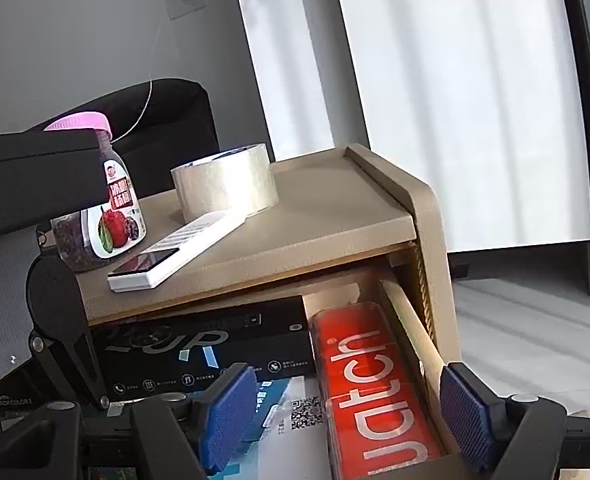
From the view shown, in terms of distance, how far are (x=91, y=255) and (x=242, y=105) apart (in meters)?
1.463

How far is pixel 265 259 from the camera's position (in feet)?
1.021

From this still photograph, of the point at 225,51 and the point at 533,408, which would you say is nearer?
the point at 533,408

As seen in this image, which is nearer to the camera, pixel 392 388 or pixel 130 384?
pixel 392 388

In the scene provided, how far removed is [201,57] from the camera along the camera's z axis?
1.754m

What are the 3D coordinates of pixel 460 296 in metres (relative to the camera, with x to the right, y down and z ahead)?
(0.385, 0.132, 1.137)

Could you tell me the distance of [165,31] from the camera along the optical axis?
1773 mm

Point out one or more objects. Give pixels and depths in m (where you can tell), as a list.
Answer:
- pink-lidded jar (101, 210)
- Swatch case (373, 395): 0.280 m
- white remote (176, 251): 0.322 m
- white cabinet (454, 74): 0.933 m

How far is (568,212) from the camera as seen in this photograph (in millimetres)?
936

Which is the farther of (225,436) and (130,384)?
(130,384)

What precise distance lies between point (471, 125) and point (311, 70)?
407mm

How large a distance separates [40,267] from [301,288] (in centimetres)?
23.0

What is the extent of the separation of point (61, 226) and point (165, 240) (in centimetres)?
10.1

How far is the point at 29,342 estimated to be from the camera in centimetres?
20.0

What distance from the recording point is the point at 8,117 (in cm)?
222.6

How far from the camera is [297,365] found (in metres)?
0.348

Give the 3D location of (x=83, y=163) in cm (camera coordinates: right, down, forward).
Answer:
(-8.3, -3.0, 18.4)

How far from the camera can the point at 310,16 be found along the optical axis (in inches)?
43.54
